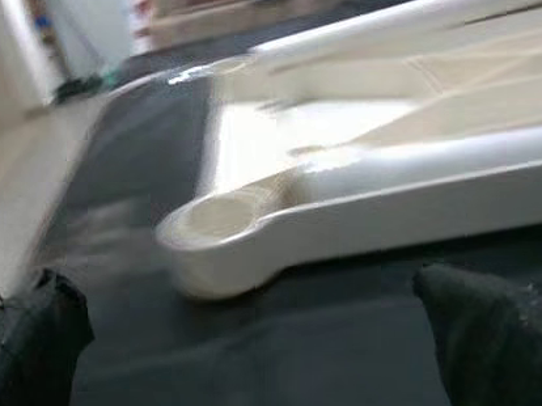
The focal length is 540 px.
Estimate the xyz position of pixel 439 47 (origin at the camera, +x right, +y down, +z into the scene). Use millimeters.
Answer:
(148, -137, 499)

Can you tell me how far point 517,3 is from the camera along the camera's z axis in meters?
0.501

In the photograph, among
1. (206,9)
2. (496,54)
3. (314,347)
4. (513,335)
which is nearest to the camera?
(513,335)

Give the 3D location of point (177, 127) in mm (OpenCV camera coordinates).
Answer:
(-90, -72, 510)

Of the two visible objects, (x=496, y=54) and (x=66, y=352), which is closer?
(x=66, y=352)

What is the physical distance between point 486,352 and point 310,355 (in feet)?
0.504

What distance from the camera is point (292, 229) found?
271 mm

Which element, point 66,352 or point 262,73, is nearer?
point 66,352

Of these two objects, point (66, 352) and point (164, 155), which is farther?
point (164, 155)

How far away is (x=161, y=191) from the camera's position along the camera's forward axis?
39.6 centimetres

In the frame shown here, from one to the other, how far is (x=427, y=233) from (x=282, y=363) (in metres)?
0.102

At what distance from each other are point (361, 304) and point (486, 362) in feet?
0.563

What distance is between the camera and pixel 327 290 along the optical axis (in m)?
0.266

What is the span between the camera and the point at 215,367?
23.3cm

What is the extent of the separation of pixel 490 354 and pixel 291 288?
19.1cm

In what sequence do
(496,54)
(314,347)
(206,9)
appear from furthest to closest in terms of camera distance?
(206,9) > (496,54) > (314,347)

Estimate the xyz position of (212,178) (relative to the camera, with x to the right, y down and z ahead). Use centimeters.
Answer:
(-4.1, -1.7, 37.4)

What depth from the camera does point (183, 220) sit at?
286mm

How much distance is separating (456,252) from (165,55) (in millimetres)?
648

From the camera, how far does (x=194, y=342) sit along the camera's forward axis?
0.250 m

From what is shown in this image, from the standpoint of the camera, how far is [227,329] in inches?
9.97

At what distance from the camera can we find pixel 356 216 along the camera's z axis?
27.0 centimetres
